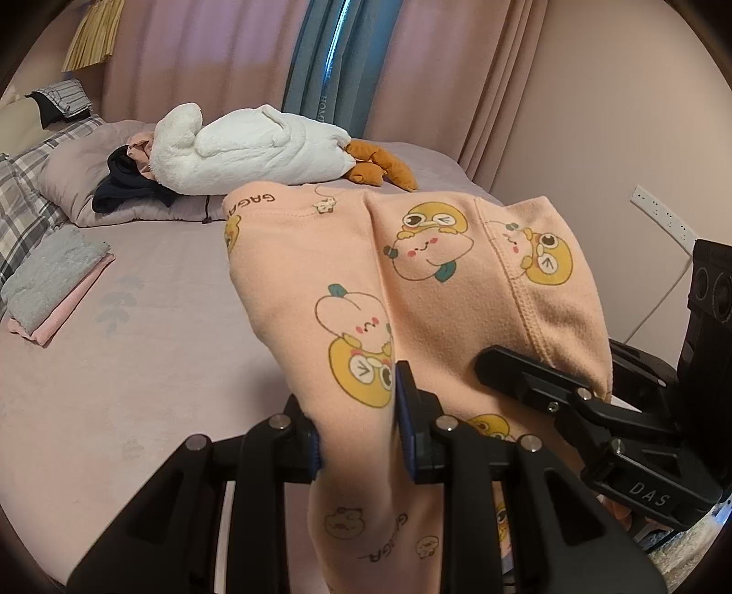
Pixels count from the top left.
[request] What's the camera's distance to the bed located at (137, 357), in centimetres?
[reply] 28.2
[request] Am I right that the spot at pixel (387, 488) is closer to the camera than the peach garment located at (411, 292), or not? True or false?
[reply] true
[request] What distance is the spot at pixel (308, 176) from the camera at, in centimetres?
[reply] 61.7
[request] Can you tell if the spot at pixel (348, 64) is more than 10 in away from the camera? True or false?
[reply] true
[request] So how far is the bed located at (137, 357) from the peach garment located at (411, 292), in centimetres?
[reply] 37.8
